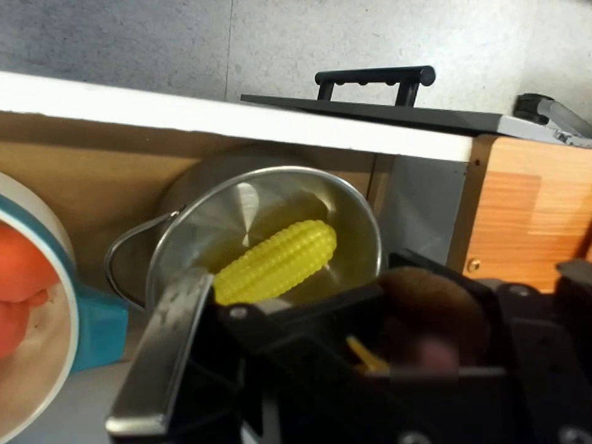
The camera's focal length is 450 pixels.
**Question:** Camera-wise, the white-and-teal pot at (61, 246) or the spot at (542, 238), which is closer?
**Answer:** The white-and-teal pot at (61, 246)

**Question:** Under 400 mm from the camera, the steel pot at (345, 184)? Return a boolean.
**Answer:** True

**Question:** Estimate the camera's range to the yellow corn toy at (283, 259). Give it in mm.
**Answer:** Approximately 256 mm

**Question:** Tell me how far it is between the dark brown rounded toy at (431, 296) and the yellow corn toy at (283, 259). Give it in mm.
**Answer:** Approximately 140 mm

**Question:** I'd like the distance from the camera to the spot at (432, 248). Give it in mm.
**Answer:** Approximately 231 mm

